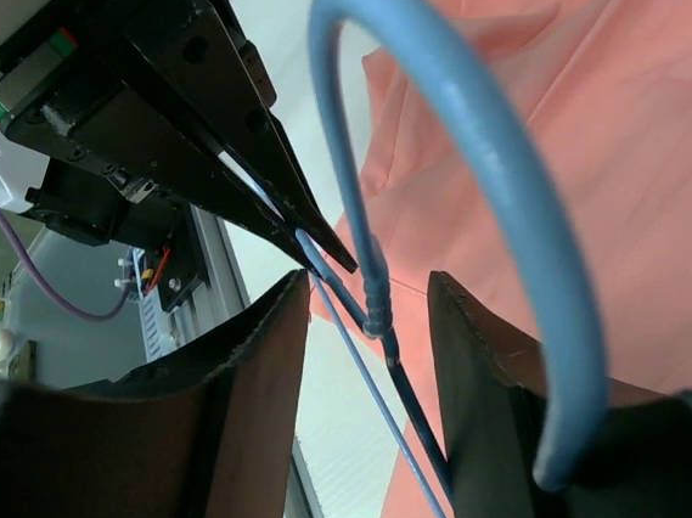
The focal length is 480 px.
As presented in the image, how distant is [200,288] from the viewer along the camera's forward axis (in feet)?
1.641

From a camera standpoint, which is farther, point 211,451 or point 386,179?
point 386,179

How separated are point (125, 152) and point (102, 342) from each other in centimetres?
53.2

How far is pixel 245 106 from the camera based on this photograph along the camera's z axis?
0.157 m

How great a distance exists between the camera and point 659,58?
0.805ft

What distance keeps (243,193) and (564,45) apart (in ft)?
0.662

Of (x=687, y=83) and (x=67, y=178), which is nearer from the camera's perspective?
(x=687, y=83)

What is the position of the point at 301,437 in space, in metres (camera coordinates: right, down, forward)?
(-0.035, 0.132, 0.363)

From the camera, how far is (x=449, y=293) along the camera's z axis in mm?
125

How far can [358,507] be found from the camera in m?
0.314

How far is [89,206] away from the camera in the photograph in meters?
0.457

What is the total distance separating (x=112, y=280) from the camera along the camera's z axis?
619 mm

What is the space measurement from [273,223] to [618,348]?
17.7cm

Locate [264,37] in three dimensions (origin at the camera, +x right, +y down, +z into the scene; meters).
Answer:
(-0.102, -0.273, 0.605)

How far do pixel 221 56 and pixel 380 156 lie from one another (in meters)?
0.227

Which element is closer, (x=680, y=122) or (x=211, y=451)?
(x=211, y=451)

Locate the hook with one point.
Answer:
(457, 135)

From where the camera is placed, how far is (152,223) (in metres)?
0.522
